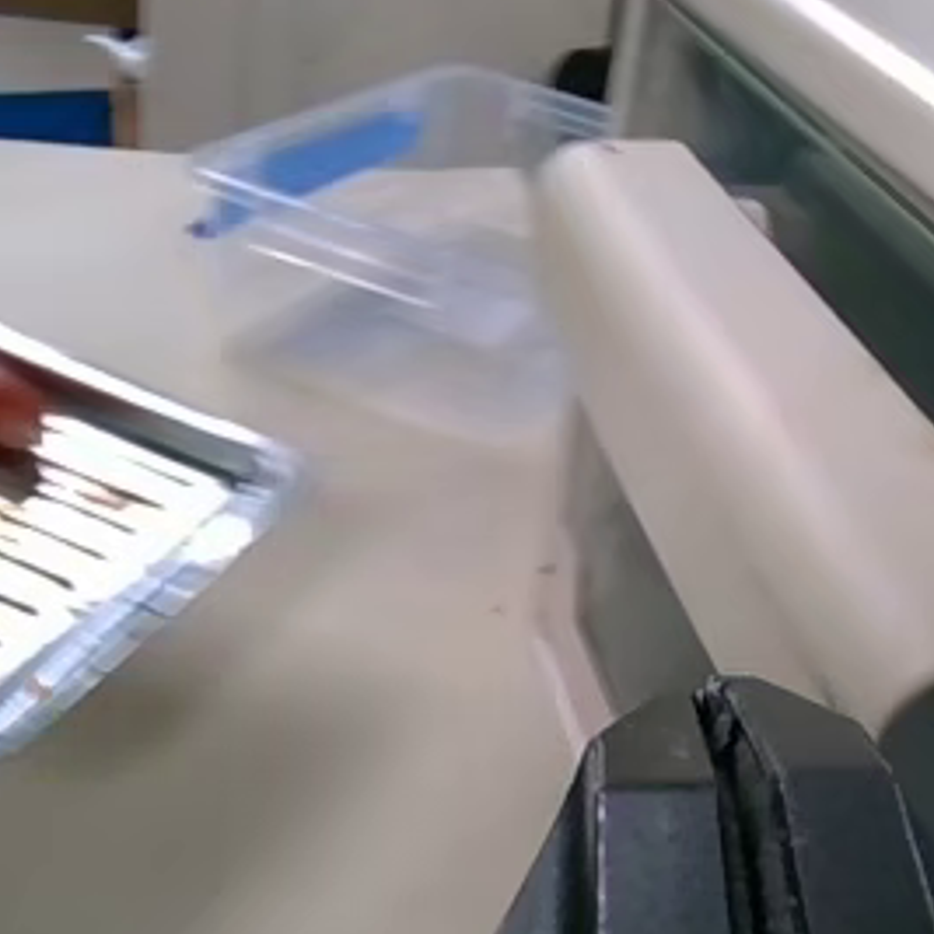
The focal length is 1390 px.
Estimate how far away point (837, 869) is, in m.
0.070
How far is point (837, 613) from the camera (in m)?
0.121
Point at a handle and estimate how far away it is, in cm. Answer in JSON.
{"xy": [795, 456], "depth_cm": 13.6}
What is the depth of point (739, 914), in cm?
6.9
